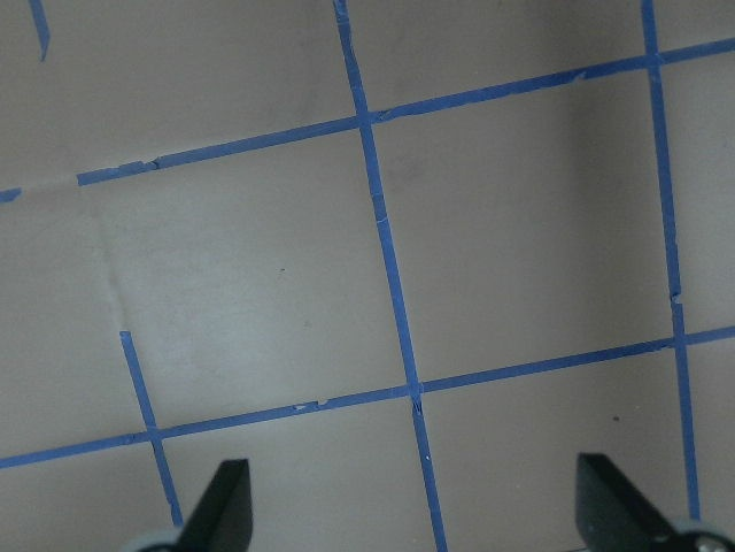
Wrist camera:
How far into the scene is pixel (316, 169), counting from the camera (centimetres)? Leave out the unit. 44.8
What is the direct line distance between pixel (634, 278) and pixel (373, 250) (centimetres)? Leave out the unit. 22.7
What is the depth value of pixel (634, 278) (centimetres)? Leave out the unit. 46.0
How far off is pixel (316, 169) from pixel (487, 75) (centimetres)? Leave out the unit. 16.0
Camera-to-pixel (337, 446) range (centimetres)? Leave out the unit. 49.5
